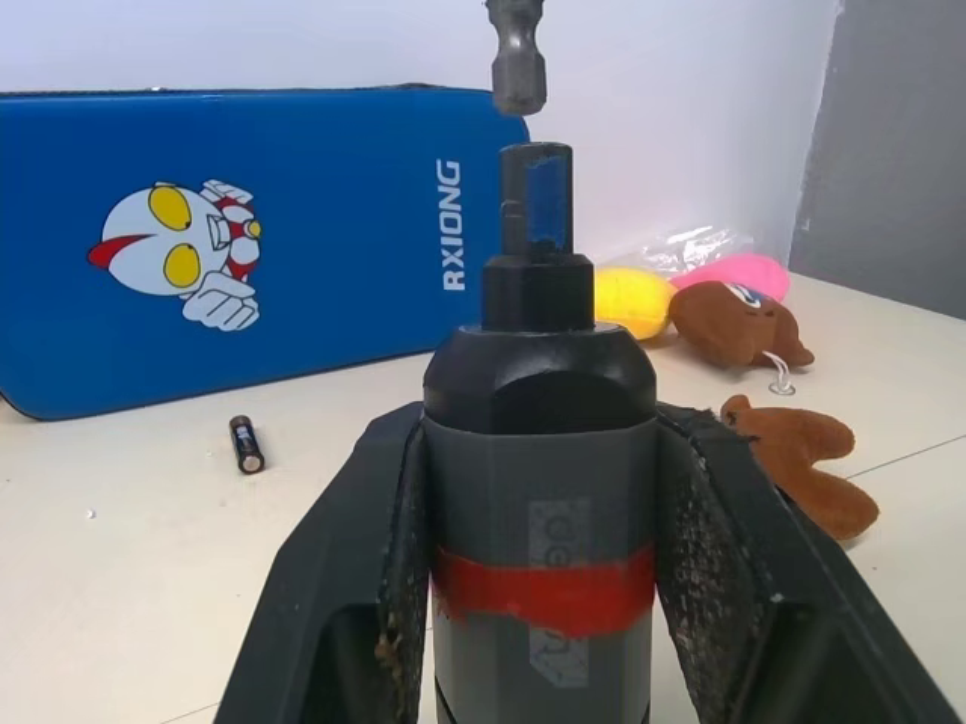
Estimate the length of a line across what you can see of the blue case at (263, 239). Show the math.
Real size ≈ 19.3 cm
Edges: (260, 91), (266, 382)
Apparent size = √((266 − 260)² + (382 − 91)²) = 291 px
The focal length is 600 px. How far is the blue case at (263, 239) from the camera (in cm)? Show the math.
Distance = focal length × real size ÷ apparent size = 600 × 19.3 ÷ 291 = 39.8 cm
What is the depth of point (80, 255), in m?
0.352
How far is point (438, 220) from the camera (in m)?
0.443
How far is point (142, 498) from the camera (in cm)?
30.3
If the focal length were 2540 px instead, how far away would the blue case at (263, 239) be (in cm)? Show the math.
Distance = focal length × real size ÷ apparent size = 2540 × 19.3 ÷ 291 = 168.5 cm
